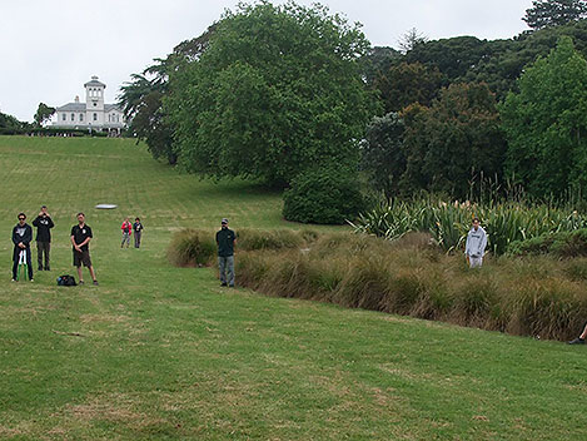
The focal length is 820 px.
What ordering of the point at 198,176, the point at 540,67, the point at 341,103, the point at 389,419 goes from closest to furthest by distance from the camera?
the point at 389,419, the point at 540,67, the point at 341,103, the point at 198,176

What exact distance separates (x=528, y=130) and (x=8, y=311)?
39.4 m

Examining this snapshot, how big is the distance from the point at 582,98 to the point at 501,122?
6335 mm

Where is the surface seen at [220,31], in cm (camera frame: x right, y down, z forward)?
(-512, -1340, 5912)

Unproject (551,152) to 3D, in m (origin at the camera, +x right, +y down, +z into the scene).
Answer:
(14.53, -3.85, 45.53)

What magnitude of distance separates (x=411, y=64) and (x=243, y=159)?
26534 millimetres

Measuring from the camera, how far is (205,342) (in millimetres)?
10435

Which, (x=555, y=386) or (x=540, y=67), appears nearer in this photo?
(x=555, y=386)

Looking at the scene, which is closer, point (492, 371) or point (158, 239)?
point (492, 371)

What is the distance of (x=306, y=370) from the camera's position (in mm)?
8654

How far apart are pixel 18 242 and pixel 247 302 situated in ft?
17.6

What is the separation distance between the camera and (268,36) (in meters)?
57.2

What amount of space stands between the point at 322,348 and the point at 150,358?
2156mm

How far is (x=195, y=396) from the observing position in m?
7.34

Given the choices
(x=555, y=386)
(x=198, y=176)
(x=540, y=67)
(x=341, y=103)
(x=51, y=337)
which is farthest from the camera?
(x=198, y=176)

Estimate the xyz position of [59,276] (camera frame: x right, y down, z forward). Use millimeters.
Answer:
(-5087, 1216, 18402)

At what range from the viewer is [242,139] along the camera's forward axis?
177 ft

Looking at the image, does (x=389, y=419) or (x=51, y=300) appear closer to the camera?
(x=389, y=419)

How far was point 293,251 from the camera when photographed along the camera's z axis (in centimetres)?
2026

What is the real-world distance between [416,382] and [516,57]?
59.7 meters

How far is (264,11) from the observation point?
5698cm

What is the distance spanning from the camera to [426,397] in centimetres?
737

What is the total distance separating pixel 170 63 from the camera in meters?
77.8
